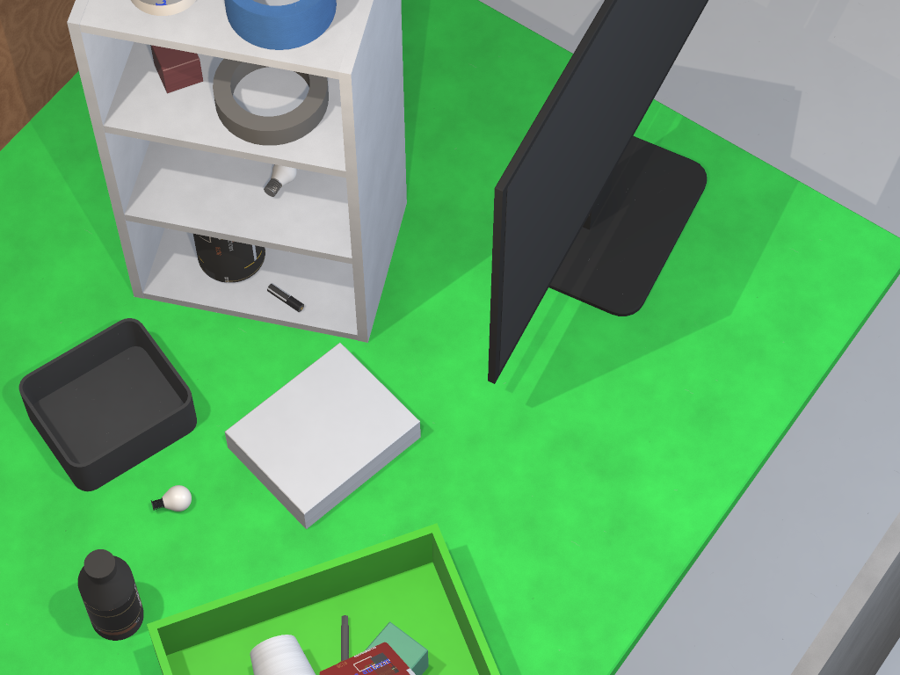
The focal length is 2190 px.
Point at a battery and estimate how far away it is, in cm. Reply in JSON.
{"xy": [285, 297], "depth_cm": 236.0}
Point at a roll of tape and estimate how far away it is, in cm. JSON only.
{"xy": [263, 125], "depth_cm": 207.1}
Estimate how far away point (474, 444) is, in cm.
229.7
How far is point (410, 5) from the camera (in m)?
2.580
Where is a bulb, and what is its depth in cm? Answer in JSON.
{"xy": [174, 499], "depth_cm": 223.8}
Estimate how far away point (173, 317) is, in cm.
237.2
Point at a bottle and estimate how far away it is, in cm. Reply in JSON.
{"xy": [110, 596], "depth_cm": 210.5}
